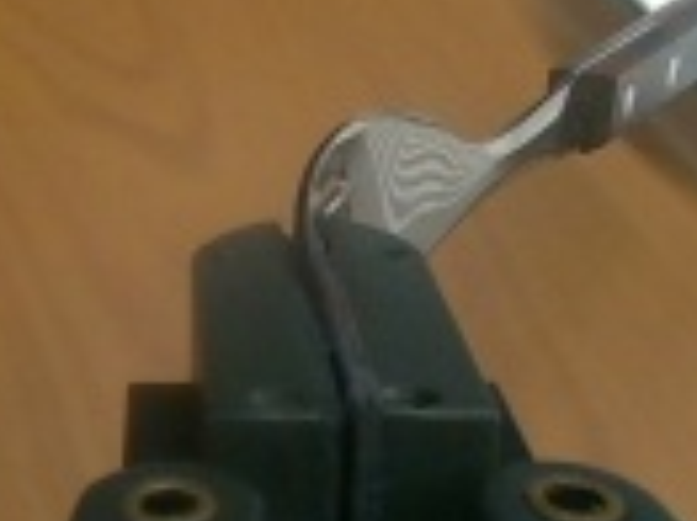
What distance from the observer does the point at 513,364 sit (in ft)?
0.84

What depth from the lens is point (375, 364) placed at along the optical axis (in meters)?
0.09

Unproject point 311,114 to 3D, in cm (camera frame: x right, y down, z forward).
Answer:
(-1.1, -3.8, 30.2)

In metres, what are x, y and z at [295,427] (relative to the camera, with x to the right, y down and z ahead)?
(-0.004, 0.012, 0.081)

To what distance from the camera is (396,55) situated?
0.32 m

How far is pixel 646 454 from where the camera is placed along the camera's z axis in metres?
0.25

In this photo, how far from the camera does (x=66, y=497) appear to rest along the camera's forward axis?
228 mm

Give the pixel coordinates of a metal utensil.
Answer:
(518, 130)

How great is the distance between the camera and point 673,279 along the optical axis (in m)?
0.28

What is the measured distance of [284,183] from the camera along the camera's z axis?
28.8 centimetres

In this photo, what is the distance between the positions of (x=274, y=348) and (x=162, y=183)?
198 millimetres

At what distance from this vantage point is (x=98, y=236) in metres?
0.27
